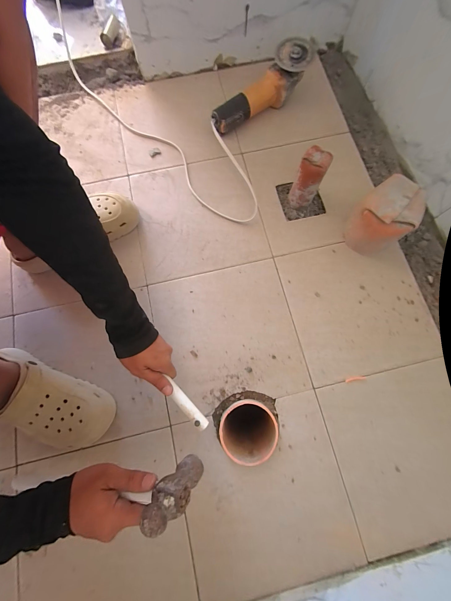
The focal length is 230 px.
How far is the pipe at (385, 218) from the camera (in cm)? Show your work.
Edges: (346, 244), (422, 189)
Real size ≈ 19.8 cm
Size in pixels = sqrt((422 - 346)^2 + (244 - 189)^2) = 94 px
Distance from the camera = focal length * real size / size in pixels = 230 * 19.8 / 94 = 48.4 cm
